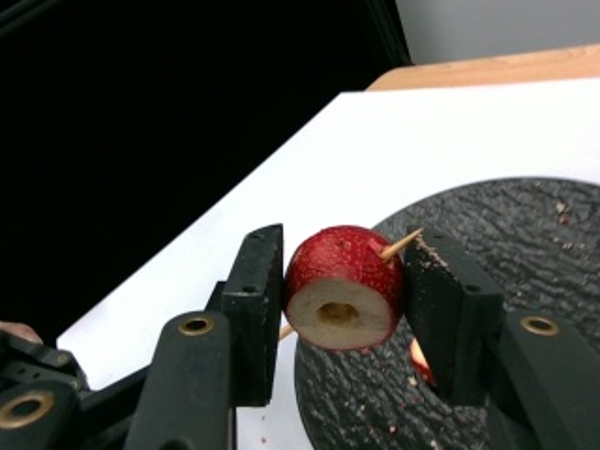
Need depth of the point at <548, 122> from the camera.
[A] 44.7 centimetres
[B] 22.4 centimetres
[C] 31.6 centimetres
[C] 31.6 centimetres
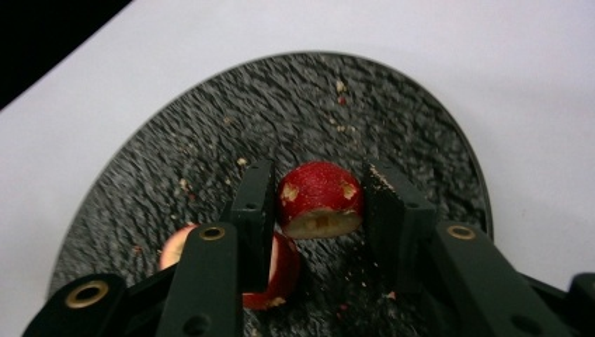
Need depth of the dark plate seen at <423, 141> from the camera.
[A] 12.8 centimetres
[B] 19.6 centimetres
[A] 12.8 centimetres
